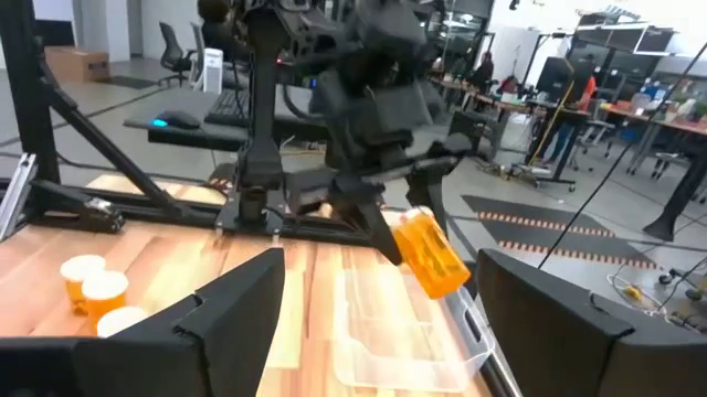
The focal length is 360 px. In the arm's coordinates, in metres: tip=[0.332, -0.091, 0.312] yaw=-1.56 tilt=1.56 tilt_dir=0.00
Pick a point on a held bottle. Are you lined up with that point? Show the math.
Held bottle: pixel (431, 254)
Going straight down, the gripper lands: below the picture
Error right in the picture ≈ 0.071 m
Error up in the picture ≈ 0.158 m
Picture right, in the arm's axes = (cos(yaw), sin(yaw)) = (cos(-1.56), sin(-1.56)) = (0.011, -1.000)
Picture up, in the arm's axes = (-sin(yaw), cos(yaw)) = (1.000, 0.011)
Move = error right × picture right + error up × picture up = 0.071 × (0.011, -1.000) + 0.158 × (1.000, 0.011) = (0.159, -0.069) m
Target = tip + move = (0.332, -0.091) + (0.159, -0.069) = (0.491, -0.160) m
Distance to move = √(0.159² + (-0.069)²) = 0.173 m
Lined up (within 0.02 m)? 0.173 ≥ 0.02, so no
